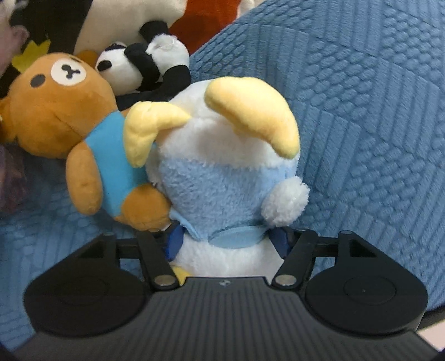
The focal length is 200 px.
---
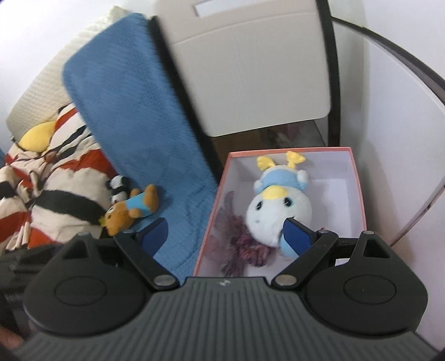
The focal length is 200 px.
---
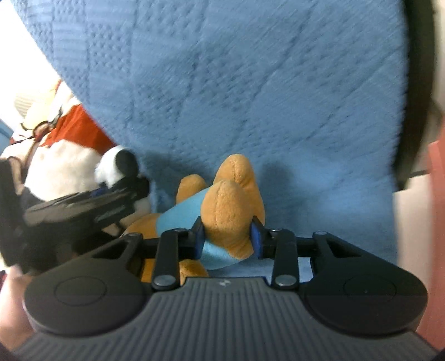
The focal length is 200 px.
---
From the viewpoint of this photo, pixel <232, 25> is ten centimetres away.
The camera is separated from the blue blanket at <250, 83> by thirteen centimetres.
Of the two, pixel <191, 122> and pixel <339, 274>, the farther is pixel <191, 122>.
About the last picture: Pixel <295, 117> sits fifteen centimetres from the camera.
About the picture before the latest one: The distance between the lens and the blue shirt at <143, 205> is fifty-seven centimetres.
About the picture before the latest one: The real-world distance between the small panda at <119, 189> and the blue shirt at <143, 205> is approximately thirteen centimetres.
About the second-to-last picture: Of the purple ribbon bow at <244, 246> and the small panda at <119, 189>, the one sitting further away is the small panda.
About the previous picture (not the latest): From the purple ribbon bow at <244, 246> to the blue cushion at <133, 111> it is forty centimetres.
